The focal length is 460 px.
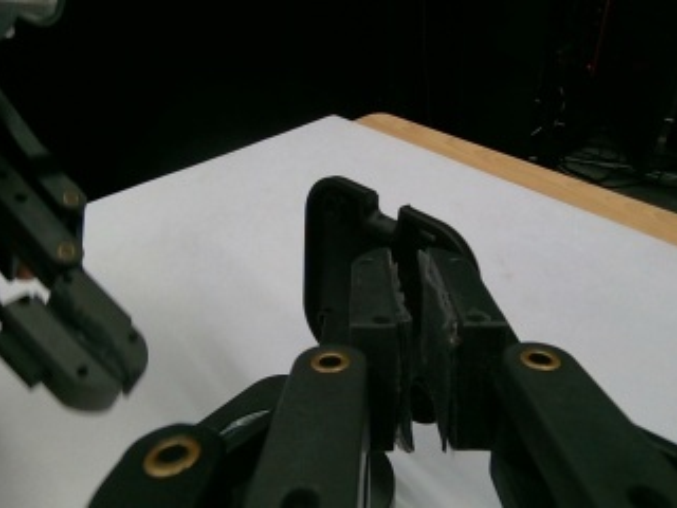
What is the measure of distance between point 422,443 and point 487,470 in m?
0.036

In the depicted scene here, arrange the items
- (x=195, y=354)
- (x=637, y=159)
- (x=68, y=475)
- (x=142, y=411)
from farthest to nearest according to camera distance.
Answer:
(x=637, y=159) → (x=195, y=354) → (x=142, y=411) → (x=68, y=475)

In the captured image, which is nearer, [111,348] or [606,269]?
[111,348]

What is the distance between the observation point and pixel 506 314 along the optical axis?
0.310 metres

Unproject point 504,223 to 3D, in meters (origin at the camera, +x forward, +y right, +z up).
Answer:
(0.394, 0.146, 0.027)

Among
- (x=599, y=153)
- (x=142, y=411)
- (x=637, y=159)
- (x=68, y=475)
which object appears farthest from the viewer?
(x=599, y=153)

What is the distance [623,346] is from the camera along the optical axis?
0.279 metres

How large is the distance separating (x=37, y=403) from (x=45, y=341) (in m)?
0.195

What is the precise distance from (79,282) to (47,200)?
34mm

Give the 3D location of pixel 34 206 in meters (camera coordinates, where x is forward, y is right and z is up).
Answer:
(0.156, -0.099, 0.016)

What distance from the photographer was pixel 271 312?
0.335 m

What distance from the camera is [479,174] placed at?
46.4 cm

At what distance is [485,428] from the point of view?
0.242ft

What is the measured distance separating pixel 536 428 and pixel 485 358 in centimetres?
1.8

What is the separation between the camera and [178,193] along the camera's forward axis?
0.484 m

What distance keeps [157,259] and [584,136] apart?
6.097ft

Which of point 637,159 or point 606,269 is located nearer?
point 606,269

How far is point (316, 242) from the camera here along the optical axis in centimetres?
16.8

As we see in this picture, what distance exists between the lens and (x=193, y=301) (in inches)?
13.89

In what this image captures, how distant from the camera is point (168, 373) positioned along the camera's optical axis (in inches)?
11.85

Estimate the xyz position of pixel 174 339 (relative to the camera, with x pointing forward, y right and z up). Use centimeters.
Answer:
(32.4, -11.2, -5.9)

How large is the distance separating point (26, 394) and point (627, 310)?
39.5 cm

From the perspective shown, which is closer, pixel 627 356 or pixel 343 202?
pixel 343 202
